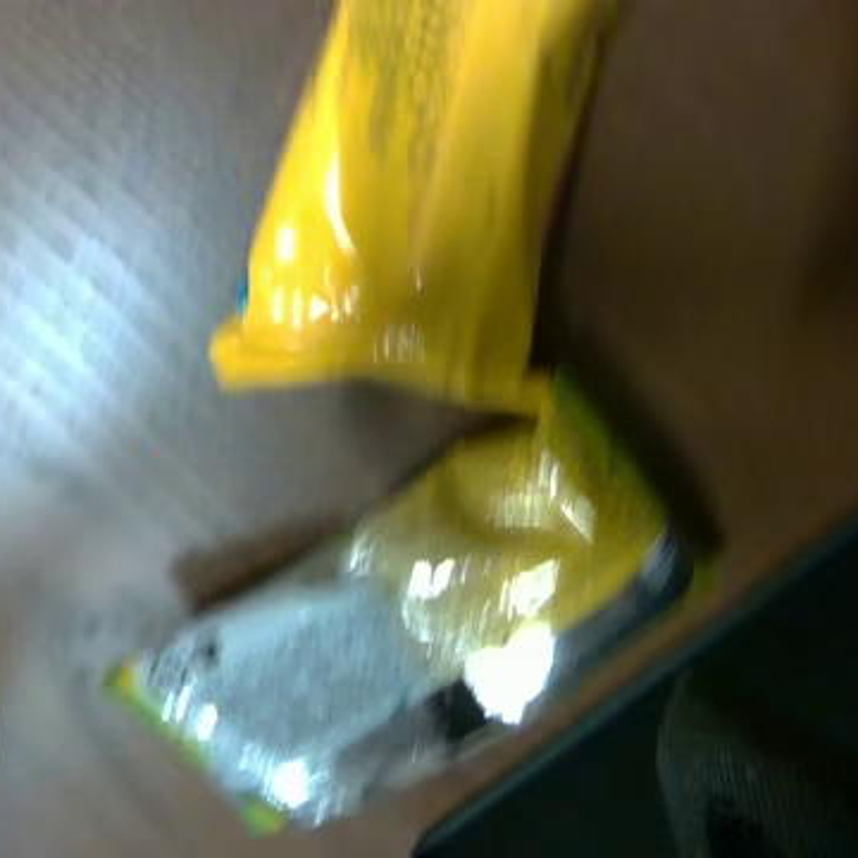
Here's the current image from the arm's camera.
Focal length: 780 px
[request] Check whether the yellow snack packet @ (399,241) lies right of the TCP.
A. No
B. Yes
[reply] B
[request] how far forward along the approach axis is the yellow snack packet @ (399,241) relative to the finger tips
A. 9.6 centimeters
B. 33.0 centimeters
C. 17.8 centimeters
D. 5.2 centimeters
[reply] D
